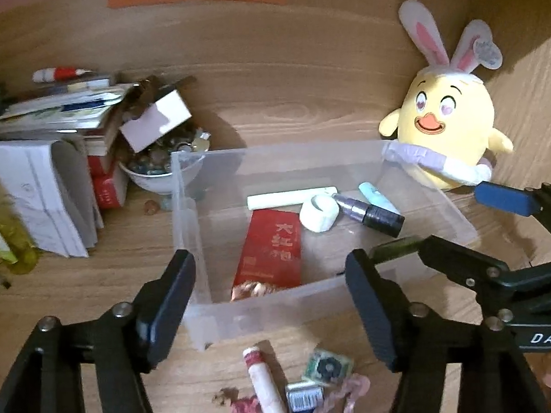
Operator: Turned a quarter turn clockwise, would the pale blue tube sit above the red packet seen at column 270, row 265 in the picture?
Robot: No
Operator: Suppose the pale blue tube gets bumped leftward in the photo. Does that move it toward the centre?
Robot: Yes
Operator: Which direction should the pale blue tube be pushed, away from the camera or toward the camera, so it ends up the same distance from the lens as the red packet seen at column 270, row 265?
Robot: Toward the camera
